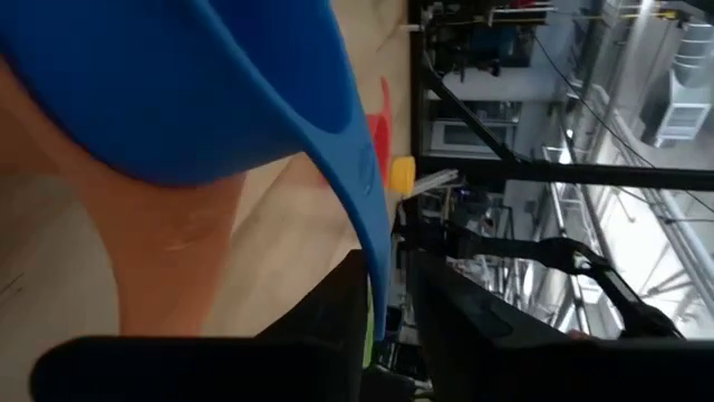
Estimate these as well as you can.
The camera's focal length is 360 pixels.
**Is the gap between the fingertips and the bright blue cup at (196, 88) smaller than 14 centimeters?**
Yes

